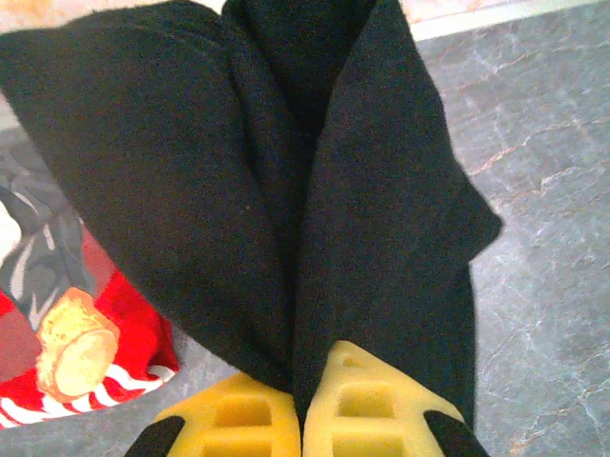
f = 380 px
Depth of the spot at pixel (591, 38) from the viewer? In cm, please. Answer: 33.1 centimeters.
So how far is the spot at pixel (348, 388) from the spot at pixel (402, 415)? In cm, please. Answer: 1.2 centimeters.
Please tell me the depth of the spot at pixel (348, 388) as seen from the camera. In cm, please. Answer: 7.2 centimeters.
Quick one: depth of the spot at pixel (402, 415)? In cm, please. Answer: 6.3 centimeters.
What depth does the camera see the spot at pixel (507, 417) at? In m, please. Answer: 0.277 meters.
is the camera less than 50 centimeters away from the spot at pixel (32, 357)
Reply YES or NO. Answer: YES.
